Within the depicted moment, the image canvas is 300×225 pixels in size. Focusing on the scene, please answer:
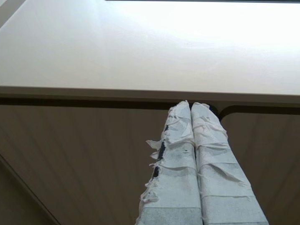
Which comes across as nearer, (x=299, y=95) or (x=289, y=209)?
(x=299, y=95)

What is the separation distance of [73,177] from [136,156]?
182mm

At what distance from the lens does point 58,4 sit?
0.547 meters

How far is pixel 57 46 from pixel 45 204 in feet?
1.549

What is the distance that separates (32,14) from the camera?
1.726ft

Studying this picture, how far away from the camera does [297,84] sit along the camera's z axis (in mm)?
348

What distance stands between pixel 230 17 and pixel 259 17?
4.9cm

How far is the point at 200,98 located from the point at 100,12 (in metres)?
0.270

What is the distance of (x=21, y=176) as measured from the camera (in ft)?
2.051

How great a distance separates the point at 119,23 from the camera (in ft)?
1.574

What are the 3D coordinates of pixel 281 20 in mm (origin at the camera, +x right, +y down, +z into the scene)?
(219, -152, 447)

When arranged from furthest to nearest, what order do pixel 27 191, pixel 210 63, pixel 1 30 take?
pixel 27 191, pixel 1 30, pixel 210 63

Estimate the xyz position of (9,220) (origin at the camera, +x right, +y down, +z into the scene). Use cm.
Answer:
(-34.3, 26.8, 67.2)

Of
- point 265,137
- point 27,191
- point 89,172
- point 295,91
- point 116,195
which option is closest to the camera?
point 295,91

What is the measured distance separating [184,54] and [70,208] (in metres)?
0.545

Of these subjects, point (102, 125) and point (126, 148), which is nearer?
point (102, 125)

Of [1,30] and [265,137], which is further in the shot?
[1,30]

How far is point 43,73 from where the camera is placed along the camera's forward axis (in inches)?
16.18

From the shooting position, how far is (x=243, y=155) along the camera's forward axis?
473 mm

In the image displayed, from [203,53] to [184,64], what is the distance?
37mm

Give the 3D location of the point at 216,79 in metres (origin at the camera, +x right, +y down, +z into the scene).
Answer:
(0.090, -0.043, 0.365)

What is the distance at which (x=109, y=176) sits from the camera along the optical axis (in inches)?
22.94

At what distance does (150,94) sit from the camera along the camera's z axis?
37.4 cm
